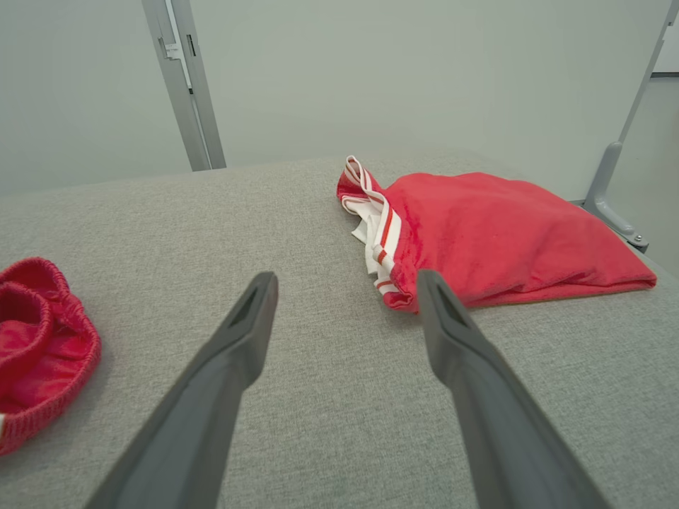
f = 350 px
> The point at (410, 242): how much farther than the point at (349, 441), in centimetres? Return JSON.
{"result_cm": 6.2}
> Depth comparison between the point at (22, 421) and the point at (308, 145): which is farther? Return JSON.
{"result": "point at (308, 145)"}
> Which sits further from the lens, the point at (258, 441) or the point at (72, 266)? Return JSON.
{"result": "point at (72, 266)"}
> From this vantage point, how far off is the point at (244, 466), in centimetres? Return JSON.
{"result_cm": 16.6}
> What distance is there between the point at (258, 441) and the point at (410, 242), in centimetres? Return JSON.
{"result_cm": 15.1}
